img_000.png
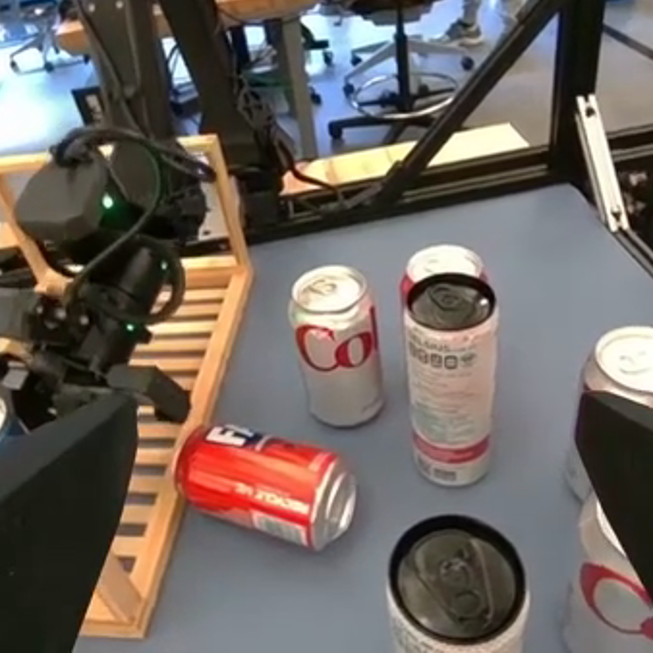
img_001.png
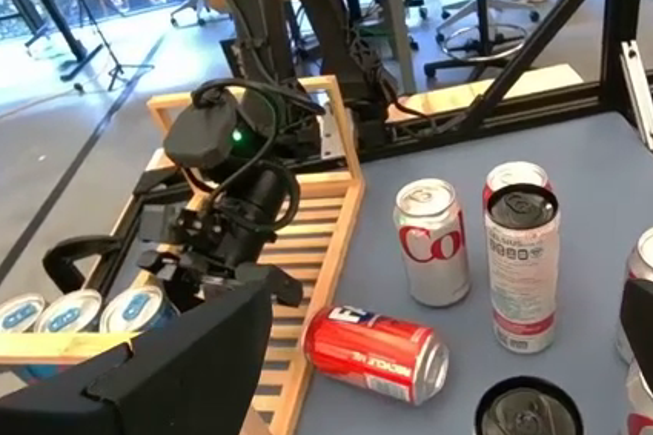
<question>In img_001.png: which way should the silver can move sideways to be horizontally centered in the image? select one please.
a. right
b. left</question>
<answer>b. left</answer>
